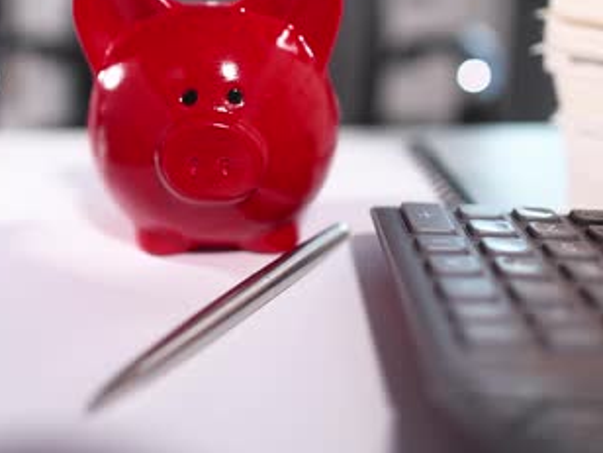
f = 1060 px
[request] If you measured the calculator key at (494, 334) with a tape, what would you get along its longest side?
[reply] 1.5 cm
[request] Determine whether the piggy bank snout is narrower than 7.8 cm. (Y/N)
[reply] Y
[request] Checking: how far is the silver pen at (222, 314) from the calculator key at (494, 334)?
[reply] 8.3 cm
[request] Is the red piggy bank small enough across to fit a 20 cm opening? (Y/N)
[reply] Y
